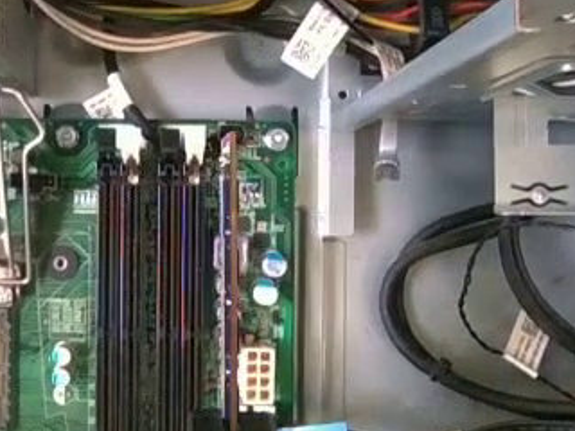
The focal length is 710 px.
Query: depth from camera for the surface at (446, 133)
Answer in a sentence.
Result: It's about 27.1 centimetres away.
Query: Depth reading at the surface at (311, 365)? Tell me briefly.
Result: Looks like 26.0 centimetres.
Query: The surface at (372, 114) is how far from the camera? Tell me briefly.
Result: Somewhere near 20.4 centimetres.
